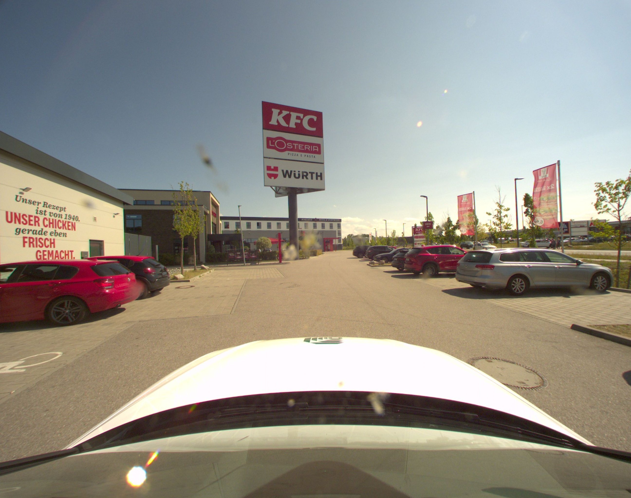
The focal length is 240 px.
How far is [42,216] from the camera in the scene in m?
10.8

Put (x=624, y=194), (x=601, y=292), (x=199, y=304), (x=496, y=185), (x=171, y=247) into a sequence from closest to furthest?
1. (x=199, y=304)
2. (x=601, y=292)
3. (x=624, y=194)
4. (x=496, y=185)
5. (x=171, y=247)

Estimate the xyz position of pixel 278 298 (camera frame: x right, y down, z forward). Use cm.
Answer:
(-132, 160, 746)

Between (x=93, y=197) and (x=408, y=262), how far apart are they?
18797mm

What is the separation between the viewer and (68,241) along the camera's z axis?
12226 mm

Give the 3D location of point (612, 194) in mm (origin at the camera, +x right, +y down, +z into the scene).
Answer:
(13681, -2437, 11036)

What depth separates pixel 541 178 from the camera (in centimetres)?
1545

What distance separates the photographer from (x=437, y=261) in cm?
1206

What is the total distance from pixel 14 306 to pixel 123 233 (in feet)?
48.8

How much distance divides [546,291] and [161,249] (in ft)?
107

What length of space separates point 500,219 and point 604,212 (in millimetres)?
6477

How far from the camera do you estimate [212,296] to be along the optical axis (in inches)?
328

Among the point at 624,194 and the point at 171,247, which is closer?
the point at 624,194

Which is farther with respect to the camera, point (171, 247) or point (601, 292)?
point (171, 247)

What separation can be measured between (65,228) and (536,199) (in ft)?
90.7

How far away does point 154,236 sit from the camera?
2743 cm

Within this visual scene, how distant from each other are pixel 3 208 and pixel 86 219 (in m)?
4.49

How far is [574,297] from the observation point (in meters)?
6.74

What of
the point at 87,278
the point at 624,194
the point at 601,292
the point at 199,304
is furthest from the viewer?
the point at 624,194

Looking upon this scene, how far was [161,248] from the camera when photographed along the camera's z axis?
90.3ft

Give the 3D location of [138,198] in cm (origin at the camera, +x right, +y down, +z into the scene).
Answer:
(-2315, -616, 3005)

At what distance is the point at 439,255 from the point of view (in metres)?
12.1
